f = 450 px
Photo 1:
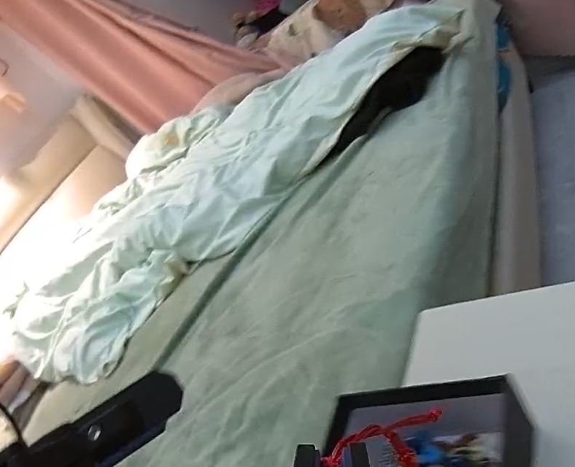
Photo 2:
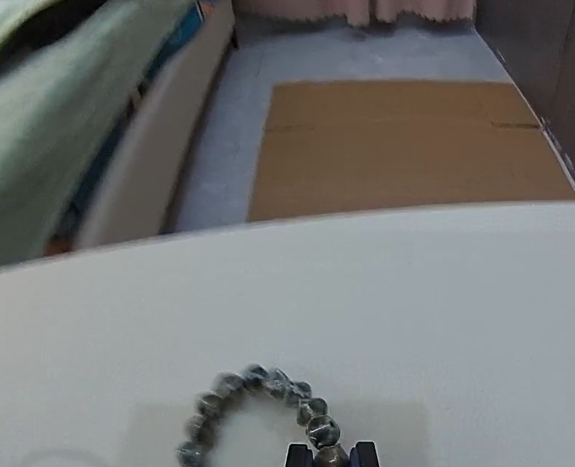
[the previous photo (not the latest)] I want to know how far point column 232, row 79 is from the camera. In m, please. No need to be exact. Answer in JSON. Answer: {"result_m": 1.8}
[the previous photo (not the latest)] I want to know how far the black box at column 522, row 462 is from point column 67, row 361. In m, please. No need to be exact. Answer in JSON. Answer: {"result_m": 1.0}
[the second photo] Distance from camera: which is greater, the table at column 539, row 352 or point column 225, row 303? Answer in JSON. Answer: {"result": "point column 225, row 303"}
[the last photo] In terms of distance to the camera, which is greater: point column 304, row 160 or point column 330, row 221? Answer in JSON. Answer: {"result": "point column 304, row 160"}
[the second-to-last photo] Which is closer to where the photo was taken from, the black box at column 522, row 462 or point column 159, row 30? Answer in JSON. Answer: {"result": "black box at column 522, row 462"}
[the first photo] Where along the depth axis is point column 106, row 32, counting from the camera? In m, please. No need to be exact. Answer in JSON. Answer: {"result_m": 1.9}
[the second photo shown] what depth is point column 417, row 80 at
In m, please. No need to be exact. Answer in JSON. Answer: {"result_m": 1.2}
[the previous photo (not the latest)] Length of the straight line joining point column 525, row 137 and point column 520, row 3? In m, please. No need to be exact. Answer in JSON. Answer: {"result_m": 0.6}
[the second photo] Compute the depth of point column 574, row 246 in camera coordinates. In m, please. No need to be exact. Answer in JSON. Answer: {"result_m": 0.2}
